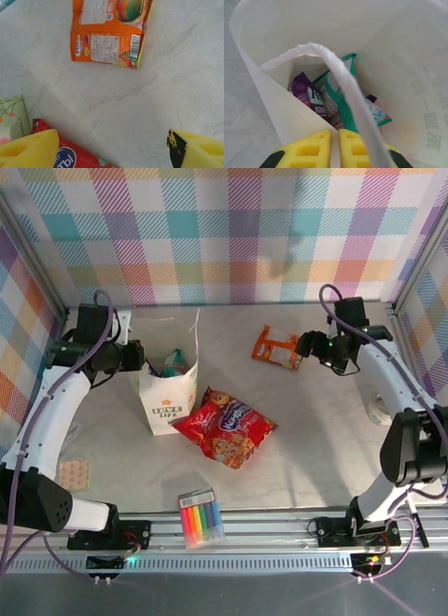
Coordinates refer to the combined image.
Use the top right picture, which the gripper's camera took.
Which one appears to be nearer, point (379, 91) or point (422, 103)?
point (422, 103)

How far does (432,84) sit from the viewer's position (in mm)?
168

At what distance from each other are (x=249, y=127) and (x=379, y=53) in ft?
0.978

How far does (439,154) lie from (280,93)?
18.4 cm

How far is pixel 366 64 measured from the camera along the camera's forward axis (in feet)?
0.828

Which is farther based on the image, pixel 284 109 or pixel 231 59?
pixel 231 59

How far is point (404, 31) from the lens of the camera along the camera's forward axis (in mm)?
168

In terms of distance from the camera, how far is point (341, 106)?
248mm

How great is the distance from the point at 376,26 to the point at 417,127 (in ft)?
0.491

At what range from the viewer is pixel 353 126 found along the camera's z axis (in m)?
0.233

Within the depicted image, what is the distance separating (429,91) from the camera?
0.172 metres

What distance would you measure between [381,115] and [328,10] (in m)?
0.164

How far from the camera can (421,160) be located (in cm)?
17.4

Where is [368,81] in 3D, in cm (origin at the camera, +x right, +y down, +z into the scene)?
(6.8, -0.7, 27.5)

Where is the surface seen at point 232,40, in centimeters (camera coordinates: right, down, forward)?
(-24.0, -10.4, 32.2)

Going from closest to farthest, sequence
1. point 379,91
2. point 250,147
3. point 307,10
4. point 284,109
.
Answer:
point 284,109 < point 307,10 < point 379,91 < point 250,147

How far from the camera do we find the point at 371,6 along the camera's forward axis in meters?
0.155

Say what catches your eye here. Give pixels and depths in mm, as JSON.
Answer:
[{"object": "teal-and-white packet", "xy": [342, 101], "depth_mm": 240}, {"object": "purple packet", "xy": [308, 94], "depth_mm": 221}]
